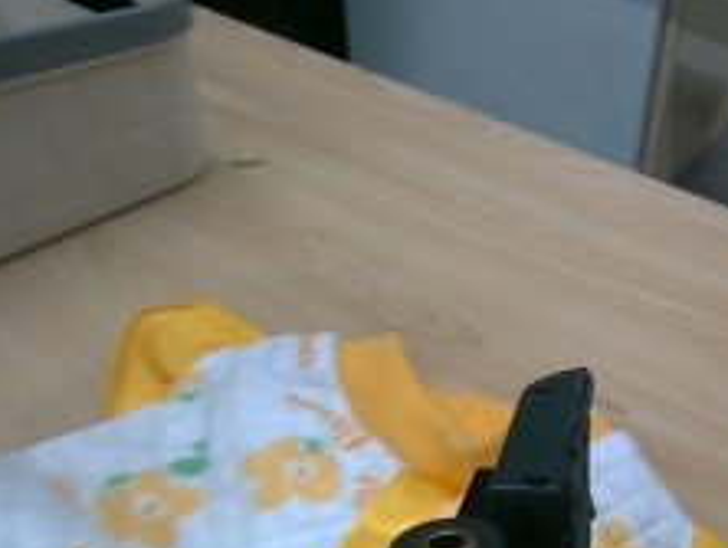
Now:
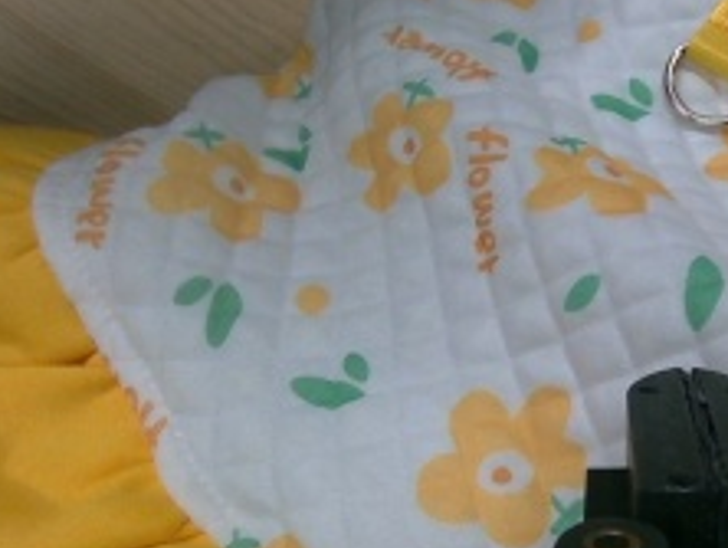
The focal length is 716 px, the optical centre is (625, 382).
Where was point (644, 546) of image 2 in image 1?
on the gripper
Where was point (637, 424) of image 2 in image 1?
on the gripper
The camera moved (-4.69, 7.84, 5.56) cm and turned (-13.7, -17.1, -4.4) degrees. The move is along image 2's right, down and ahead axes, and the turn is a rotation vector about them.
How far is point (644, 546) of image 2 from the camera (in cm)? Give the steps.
Same point in image 1: it moves with the camera, so can't triangulate
Depth ≈ 7.0 cm
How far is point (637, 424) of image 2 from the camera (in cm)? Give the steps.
Same point in image 1: it moves with the camera, so can't triangulate
Depth ≈ 9.0 cm
